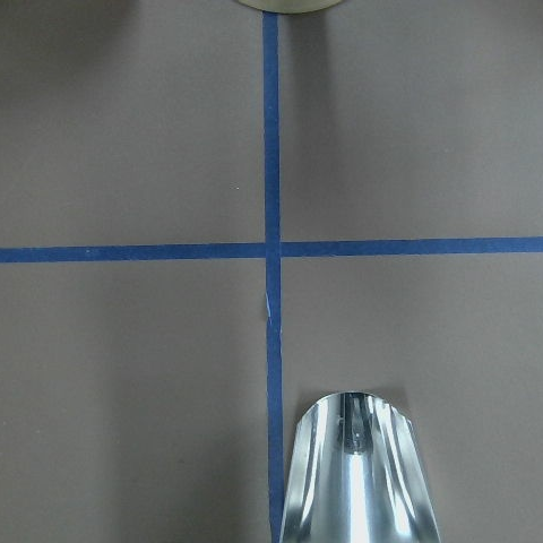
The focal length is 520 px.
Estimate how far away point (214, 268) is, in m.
0.35
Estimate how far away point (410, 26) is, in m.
0.35
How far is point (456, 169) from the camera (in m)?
0.35
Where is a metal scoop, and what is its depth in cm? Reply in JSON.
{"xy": [355, 485], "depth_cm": 32.4}
